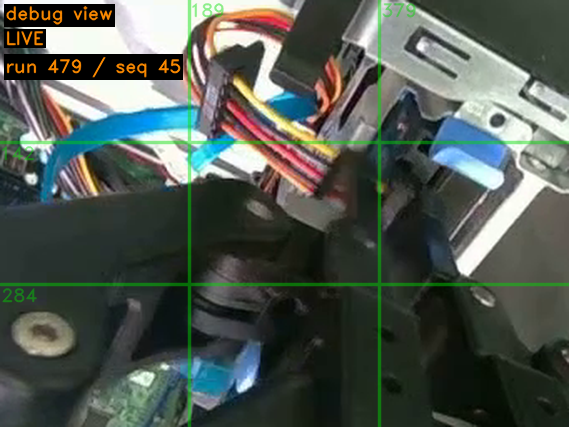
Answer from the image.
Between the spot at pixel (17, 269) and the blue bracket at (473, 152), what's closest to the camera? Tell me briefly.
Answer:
The spot at pixel (17, 269) is closer.
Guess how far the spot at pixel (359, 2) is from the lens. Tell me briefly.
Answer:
11.8 centimetres from the camera.
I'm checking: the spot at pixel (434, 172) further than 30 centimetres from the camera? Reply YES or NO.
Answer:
NO
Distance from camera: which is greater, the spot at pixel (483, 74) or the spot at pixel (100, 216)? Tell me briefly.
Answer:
The spot at pixel (483, 74) is the more distant one.
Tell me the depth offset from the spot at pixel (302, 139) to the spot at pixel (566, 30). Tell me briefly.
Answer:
Just about -3.8 centimetres.
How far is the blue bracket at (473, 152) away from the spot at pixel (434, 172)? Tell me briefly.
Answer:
It's about 1.9 centimetres.
